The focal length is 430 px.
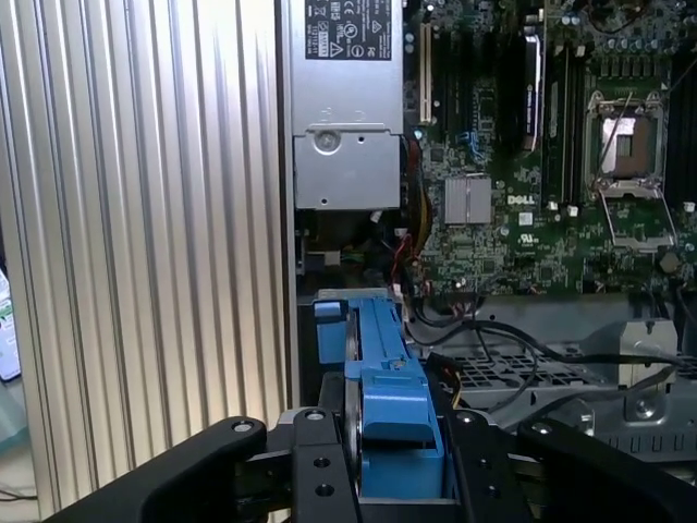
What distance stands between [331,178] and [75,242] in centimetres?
30.0

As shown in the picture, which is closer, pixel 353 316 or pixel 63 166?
pixel 353 316

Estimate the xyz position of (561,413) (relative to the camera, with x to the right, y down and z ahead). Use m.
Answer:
(0.163, 0.113, 0.329)

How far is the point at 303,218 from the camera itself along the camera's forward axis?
28.8 cm

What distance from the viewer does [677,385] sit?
1.170 feet

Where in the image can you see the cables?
(513, 329)

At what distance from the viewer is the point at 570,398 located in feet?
1.058

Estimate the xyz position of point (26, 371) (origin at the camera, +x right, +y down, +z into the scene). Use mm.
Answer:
(-322, 104, 424)

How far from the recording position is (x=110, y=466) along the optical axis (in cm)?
44.0

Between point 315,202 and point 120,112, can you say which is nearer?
point 315,202

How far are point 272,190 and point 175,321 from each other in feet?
0.536

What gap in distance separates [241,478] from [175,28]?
42.5 cm

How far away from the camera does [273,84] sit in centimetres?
41.0

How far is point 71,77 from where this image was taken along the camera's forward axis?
39.8cm

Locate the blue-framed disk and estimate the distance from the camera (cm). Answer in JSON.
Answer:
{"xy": [383, 361], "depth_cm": 15.4}

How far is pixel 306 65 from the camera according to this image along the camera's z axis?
248 millimetres

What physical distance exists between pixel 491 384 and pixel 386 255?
0.460 feet

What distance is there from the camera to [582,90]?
1.312ft

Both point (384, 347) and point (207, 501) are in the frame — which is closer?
point (207, 501)
